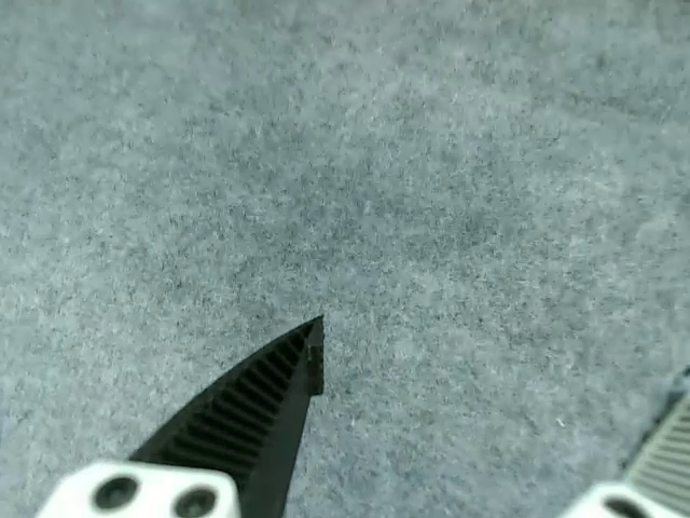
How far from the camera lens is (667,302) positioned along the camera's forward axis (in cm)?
16.5

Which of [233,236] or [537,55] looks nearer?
[537,55]

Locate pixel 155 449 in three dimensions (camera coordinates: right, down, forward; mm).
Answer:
(-32, 32, 82)

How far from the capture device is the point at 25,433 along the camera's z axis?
245mm

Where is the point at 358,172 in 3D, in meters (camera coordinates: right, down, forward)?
(0.006, -0.037, 0.208)

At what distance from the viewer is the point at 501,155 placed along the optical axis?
191mm

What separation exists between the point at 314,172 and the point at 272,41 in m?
0.070

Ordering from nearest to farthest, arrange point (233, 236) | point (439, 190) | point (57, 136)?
point (439, 190), point (233, 236), point (57, 136)

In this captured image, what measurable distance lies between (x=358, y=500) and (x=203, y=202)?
146 millimetres

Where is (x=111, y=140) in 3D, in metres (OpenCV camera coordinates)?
(-0.121, -0.061, 0.253)

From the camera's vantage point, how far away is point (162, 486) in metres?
0.072

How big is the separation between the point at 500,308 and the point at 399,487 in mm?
78

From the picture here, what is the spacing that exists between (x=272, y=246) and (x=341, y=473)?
0.322 feet

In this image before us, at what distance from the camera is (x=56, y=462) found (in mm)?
237

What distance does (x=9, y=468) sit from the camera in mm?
245

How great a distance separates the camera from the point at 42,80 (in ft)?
0.901

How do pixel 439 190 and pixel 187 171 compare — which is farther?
pixel 187 171

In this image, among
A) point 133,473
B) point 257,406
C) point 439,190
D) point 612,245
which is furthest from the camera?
point 439,190

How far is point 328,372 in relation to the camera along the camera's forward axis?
201 mm

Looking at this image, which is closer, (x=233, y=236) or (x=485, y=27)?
(x=485, y=27)

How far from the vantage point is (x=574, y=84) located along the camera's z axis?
0.186 meters

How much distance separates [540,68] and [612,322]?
0.100 metres

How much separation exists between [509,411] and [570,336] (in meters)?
0.035
